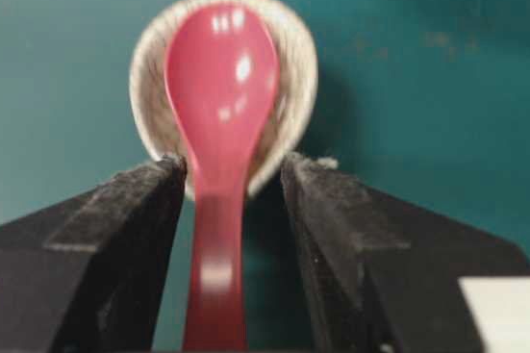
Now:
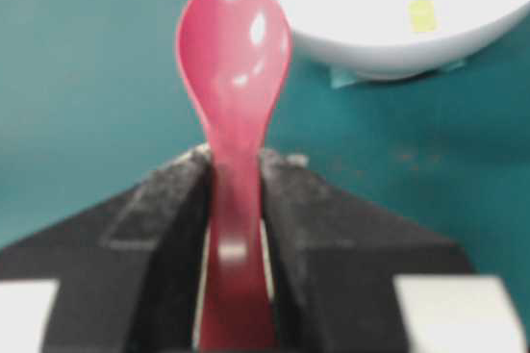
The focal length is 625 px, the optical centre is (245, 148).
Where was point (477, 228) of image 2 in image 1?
[518, 116]
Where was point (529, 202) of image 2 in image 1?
out of view
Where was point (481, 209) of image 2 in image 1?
[522, 97]
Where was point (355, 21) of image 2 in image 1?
out of view
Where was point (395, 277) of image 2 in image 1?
on the gripper
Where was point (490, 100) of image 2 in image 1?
out of view
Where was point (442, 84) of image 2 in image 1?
out of view
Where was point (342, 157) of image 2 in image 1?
[366, 37]
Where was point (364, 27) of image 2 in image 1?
out of view
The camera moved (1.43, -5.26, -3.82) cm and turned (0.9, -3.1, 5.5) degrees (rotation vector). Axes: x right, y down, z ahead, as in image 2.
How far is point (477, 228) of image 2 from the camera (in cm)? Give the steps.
Same point in image 1: (518, 116)
Lens distortion: small
Corrected for the turn = (518, 116) rotated by (-0.9, 3.1, -5.5) degrees = (555, 97)
Disparity in y = 97 - 228 = -131 px
Pixels from centre = 97 - 148 = -51 px
Depth = (focal length × move down - pixels from centre × move ahead) / disparity = (625 × (-5.26) - (-51) × (-3.82)) / (-131) = (-3287.5 - 194.82) / (-131) = -3482.32 / (-131) = 26.6 cm
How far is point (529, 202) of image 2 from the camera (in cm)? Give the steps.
Same point in image 1: out of view, so can't triangulate
Depth by eye ≈ 26.8 cm
